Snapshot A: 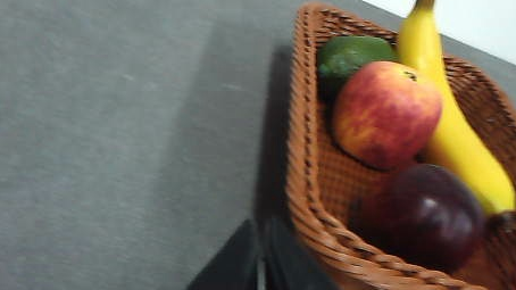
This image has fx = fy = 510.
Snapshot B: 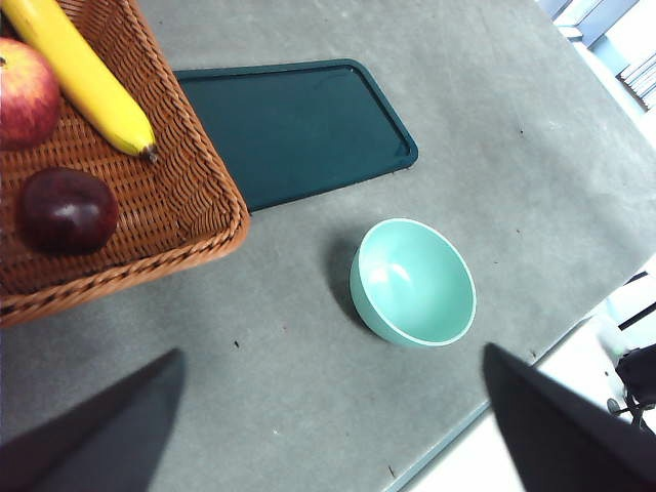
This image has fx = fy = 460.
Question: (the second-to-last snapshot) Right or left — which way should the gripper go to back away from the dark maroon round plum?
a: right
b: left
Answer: b

